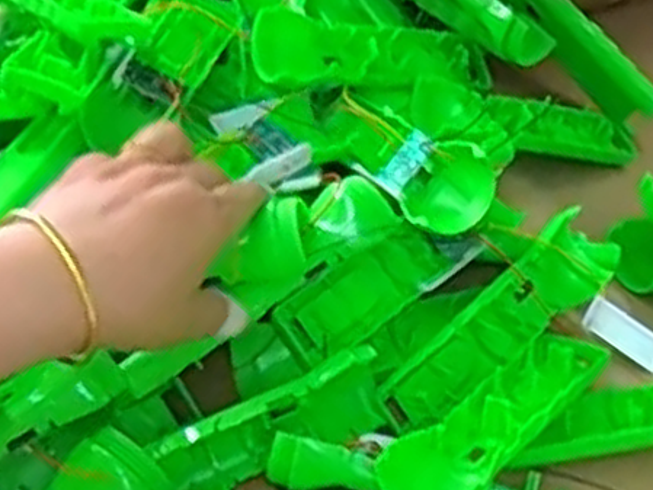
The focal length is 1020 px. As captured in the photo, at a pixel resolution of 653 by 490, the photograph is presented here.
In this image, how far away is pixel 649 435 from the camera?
1.739 ft

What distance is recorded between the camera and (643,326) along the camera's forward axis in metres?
0.59

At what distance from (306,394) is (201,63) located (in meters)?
0.24

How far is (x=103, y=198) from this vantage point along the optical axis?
443 millimetres

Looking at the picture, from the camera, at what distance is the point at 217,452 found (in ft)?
1.64

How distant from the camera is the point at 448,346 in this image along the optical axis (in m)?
0.54

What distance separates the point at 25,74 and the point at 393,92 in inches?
9.50

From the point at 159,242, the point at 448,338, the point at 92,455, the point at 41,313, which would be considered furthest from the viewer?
the point at 448,338

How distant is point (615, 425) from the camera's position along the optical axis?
53.3 cm

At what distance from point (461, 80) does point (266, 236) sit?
23.1 centimetres

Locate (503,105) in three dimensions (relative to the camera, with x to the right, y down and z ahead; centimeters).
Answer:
(11.8, -9.3, 66.9)

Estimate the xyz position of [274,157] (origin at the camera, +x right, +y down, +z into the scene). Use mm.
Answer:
(-29, -49, 577)

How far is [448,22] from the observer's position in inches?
28.09

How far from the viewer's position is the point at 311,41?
2.126 ft

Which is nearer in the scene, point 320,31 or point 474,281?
point 474,281

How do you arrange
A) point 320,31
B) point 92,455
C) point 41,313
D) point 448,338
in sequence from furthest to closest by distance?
point 320,31 > point 448,338 > point 92,455 > point 41,313

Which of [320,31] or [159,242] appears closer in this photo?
[159,242]

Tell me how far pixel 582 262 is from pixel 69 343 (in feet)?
0.99

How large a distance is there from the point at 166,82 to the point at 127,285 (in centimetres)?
20.1

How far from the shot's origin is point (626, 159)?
2.288ft

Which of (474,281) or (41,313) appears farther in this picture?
(474,281)

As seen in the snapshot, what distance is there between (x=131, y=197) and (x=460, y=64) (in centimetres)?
30.7

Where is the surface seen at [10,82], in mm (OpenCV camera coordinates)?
(-157, -81, 521)
